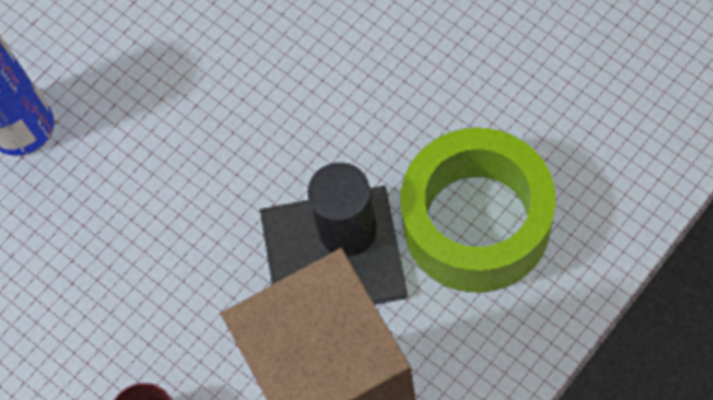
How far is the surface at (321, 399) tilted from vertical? About 90 degrees
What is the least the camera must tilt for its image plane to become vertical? About 65 degrees
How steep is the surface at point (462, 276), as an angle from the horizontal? About 89 degrees
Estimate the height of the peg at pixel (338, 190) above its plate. About 2.7 inches
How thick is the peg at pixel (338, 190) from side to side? About 1.7 inches
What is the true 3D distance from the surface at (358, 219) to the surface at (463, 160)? About 4.1 inches
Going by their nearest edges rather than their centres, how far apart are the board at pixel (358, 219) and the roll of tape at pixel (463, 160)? About 0.2 inches
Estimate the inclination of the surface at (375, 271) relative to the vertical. About 90 degrees
